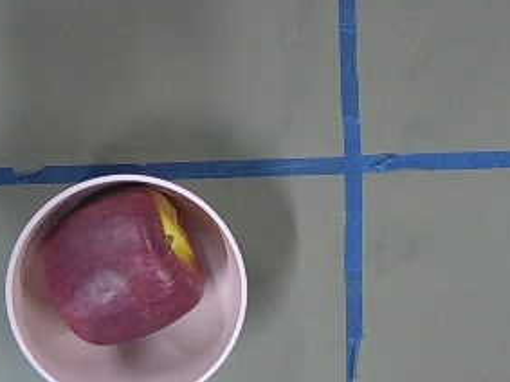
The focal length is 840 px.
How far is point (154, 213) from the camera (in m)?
0.42
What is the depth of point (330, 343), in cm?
48.6
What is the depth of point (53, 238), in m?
0.42
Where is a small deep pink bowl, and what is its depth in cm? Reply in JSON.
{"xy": [152, 370], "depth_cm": 45.3}
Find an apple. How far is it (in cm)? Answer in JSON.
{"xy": [121, 271], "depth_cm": 40.7}
